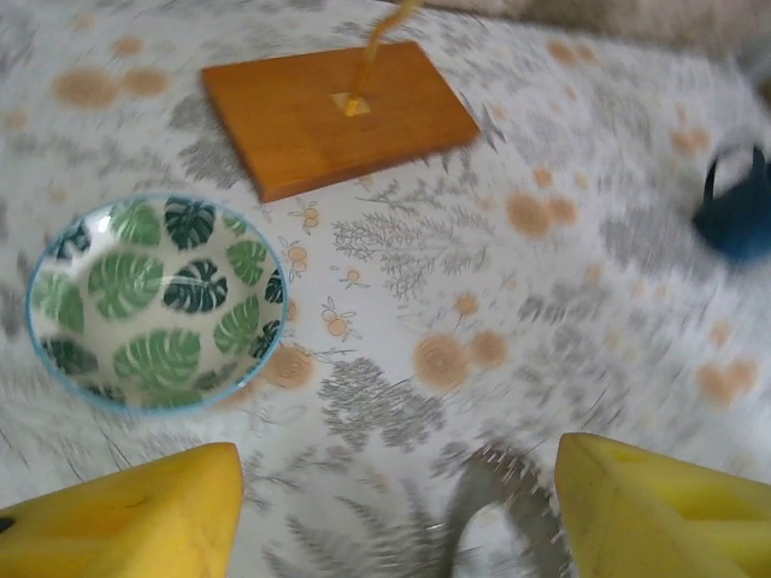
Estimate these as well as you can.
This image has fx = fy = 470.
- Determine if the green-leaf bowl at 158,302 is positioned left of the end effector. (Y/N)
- Y.
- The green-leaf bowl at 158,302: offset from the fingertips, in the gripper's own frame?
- 14.2 cm left, 5.9 cm down, 18.1 cm forward.
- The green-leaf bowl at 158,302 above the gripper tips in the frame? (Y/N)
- Y.
